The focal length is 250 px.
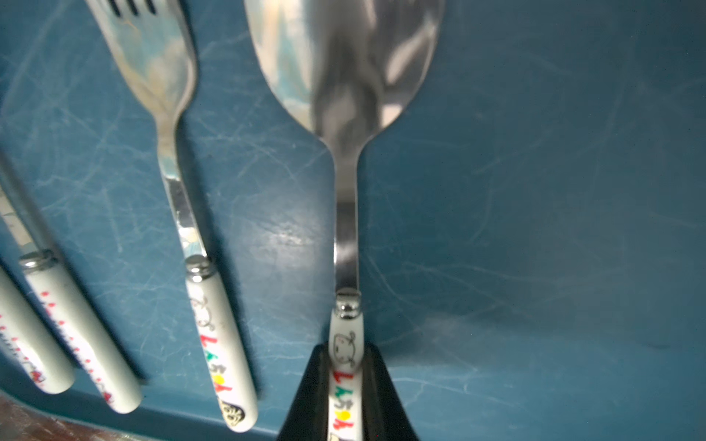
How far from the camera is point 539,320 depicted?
0.257ft

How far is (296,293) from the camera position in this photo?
8.9 cm

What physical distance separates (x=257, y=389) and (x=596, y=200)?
5.67 inches

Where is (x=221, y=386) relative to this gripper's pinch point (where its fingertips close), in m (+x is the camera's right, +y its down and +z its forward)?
(-0.051, 0.012, 0.004)

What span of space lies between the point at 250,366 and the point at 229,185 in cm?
8.0

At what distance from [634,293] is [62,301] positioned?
0.197 meters

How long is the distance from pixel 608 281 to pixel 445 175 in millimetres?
56

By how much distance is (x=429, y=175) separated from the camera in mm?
65

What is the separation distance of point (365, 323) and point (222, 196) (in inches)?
2.48

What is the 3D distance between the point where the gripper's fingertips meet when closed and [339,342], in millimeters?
18

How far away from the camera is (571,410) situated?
0.304 feet

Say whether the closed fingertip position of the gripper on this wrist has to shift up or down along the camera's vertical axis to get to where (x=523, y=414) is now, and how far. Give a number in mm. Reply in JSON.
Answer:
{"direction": "down", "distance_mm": 22}

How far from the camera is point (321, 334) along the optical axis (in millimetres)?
96

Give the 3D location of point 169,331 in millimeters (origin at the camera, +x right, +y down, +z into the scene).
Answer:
(-79, 47, 109)

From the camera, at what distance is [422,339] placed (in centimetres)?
8.9

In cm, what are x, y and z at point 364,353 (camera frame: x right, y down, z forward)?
(0.6, 4.4, 8.6)

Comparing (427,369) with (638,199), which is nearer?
(638,199)

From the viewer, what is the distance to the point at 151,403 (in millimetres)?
144

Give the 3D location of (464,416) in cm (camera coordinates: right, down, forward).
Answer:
(4.9, 7.7, 10.3)

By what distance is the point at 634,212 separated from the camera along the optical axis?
6.2 cm

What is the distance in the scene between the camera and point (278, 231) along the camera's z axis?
0.261ft

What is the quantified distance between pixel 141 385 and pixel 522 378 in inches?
7.25

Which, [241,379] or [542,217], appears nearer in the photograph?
[542,217]

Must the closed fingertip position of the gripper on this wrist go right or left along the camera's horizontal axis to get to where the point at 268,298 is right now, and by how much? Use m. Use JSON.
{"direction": "left", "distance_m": 0.030}

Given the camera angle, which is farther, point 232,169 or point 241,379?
point 241,379
